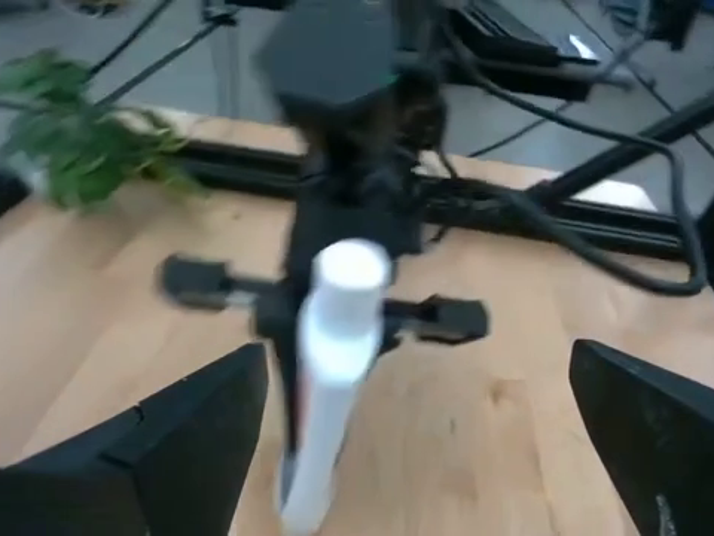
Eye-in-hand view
What's the distance to the surface at (665, 340) from the camera position?
429 mm
Check if the surface at (87, 55) is closer to camera than the surface at (424, 29).
No
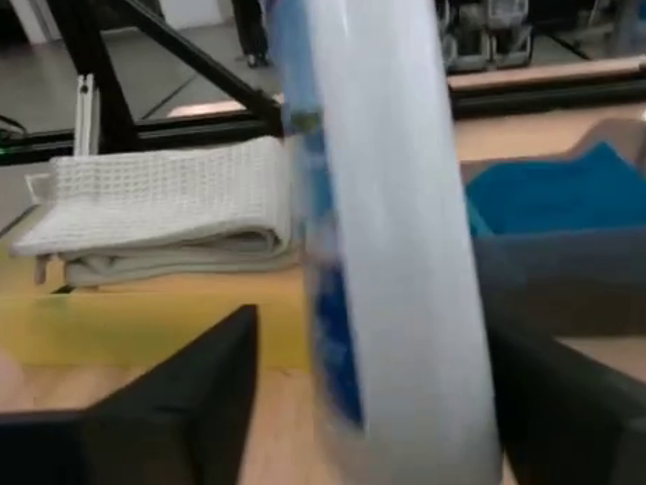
What's the distance to the surface at (577, 256) from the camera position?
222 mm
Check if the surface at (200, 388) is closer to camera than the surface at (45, 301).
Yes
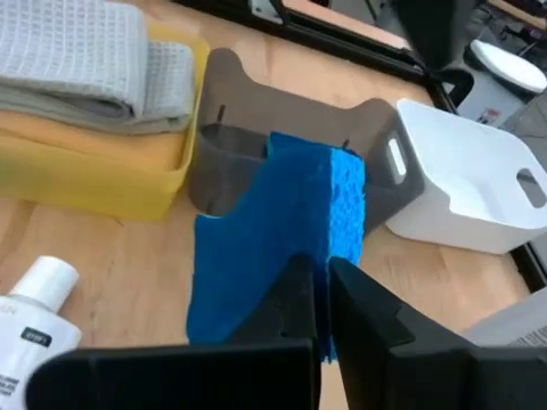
What's the distance to the surface at (22, 169) from the camera position?
248 mm
Check if the surface at (41, 31) is closer to camera than the surface at (384, 126).
Yes
